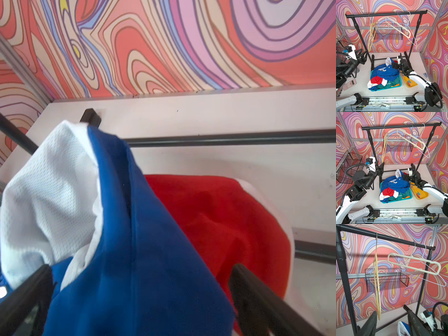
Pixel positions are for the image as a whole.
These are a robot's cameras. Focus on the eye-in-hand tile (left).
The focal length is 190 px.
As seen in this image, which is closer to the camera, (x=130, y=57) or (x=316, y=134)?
(x=316, y=134)

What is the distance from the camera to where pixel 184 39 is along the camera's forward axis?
0.424 metres

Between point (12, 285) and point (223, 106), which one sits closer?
point (12, 285)

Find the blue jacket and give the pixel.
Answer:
(142,218)

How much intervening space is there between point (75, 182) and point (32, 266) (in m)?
0.067

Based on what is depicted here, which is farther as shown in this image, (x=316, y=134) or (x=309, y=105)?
(x=309, y=105)

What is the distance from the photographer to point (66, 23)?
456mm

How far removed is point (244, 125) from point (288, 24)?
6.76 inches

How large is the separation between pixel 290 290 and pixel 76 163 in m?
0.276

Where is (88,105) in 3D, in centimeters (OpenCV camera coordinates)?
(-26.3, -19.1, 58.7)

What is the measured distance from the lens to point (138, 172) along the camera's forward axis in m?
0.142

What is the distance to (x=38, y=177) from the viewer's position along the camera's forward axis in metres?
0.135

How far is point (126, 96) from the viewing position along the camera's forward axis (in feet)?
1.903

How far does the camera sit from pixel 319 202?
0.293 m

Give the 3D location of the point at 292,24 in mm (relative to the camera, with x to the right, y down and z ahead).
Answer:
(212, -233, 364)

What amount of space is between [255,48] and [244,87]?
0.258 feet

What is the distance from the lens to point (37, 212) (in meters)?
0.138

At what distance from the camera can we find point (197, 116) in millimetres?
438
